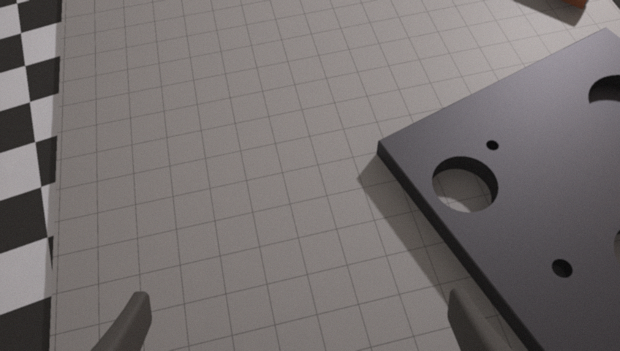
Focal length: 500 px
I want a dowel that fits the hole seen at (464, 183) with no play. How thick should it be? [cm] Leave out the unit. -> 3.0
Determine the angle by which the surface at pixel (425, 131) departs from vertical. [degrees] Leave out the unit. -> 90
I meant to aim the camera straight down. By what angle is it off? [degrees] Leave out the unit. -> 31
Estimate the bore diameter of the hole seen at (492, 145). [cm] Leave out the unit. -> 0.6
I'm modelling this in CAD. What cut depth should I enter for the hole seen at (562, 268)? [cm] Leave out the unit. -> 0.7
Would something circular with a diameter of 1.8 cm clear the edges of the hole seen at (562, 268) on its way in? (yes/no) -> No.
